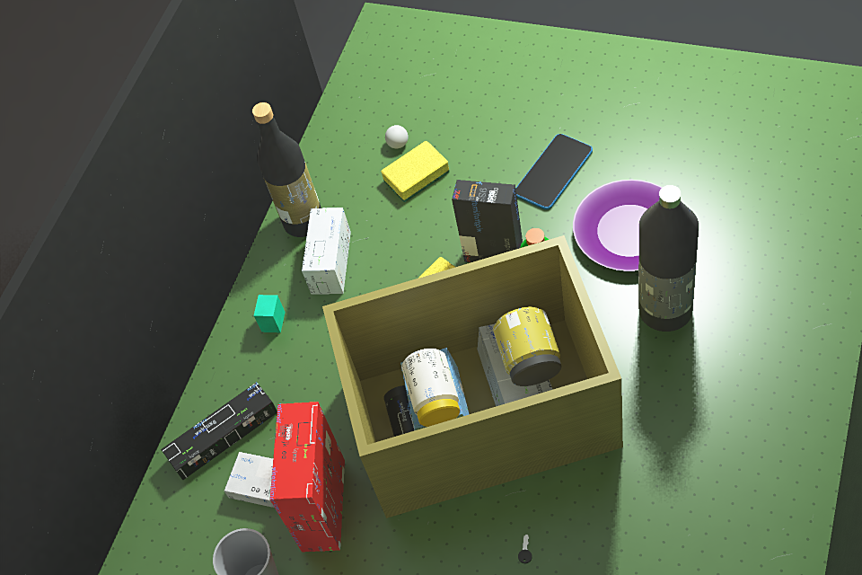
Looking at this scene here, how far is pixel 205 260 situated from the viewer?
243.3 centimetres

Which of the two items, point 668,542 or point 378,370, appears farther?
point 378,370

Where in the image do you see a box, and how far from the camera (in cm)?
(308,477), 172.6 cm

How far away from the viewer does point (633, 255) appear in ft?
6.84

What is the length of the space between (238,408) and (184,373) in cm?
48.2

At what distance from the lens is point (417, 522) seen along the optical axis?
1881 millimetres

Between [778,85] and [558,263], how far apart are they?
0.65 metres

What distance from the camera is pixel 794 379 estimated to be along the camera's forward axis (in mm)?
1924

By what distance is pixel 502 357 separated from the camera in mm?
1877

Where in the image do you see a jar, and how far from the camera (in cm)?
[431,386], 179.2 cm

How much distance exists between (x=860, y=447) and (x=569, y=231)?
720mm

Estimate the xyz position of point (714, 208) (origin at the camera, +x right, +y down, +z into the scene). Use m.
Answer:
(0.487, -0.135, 2.120)

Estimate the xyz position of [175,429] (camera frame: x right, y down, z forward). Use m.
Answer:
(-0.420, 0.234, 2.029)

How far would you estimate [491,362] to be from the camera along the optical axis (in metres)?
1.92

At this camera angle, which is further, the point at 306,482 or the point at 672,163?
the point at 672,163

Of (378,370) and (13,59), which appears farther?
(13,59)

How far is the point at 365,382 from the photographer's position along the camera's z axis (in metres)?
2.02

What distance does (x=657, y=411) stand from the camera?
1927 mm

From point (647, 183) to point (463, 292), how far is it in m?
0.45
